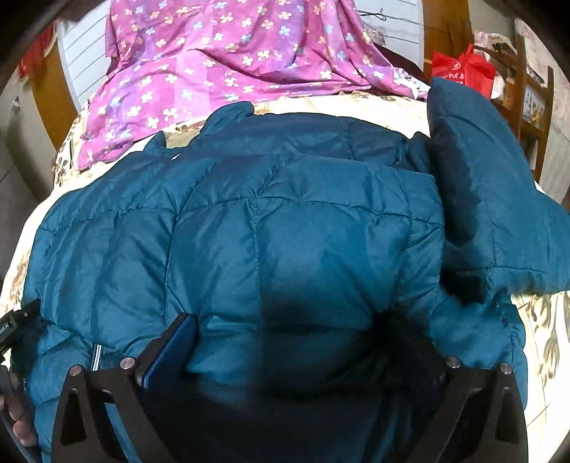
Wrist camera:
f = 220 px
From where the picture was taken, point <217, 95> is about 556 mm away.
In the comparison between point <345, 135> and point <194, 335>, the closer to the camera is point <194, 335>.
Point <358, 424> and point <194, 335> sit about 89 mm from each other.
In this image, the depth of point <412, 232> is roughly 98 mm.
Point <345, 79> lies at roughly 560 mm from the camera.
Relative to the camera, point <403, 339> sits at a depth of 81 mm.
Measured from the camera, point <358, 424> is 68 mm away.
